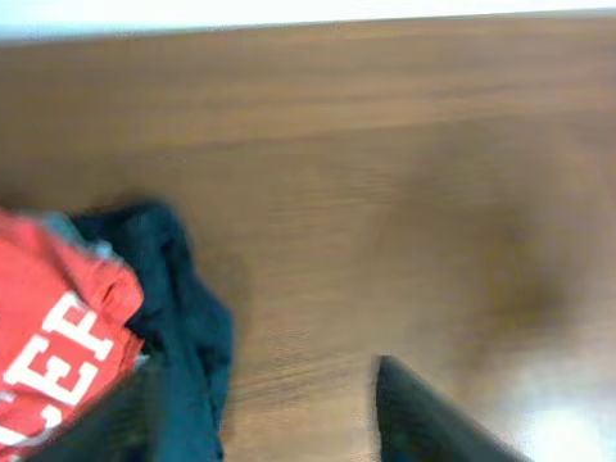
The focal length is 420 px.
Guess how far the point at column 368, row 35 is from the lens. Roughly is fine. Write numbers in words. -> fifty-two centimetres
Looking at this photo, what's the depth of the point at column 540, row 262? Roughly is fine. Write numbers in words. -> forty-nine centimetres
More than 50 centimetres between the camera and the point at column 1, row 232? -> no
Can you tell me which is farther away, the point at column 222, row 395 or the point at column 525, row 380? -> the point at column 525, row 380
i need the depth for the point at column 207, row 68
Roughly is fine. Write numbers in words. -> forty-six centimetres
How far away from the viewer does the point at column 72, row 348 sit? Roughly is fine. Write numbers in words. -> twenty-nine centimetres
How far off is the point at column 222, row 395 from the point at column 1, row 232? Roughly is fine. Write numbers in words. -> twenty-two centimetres
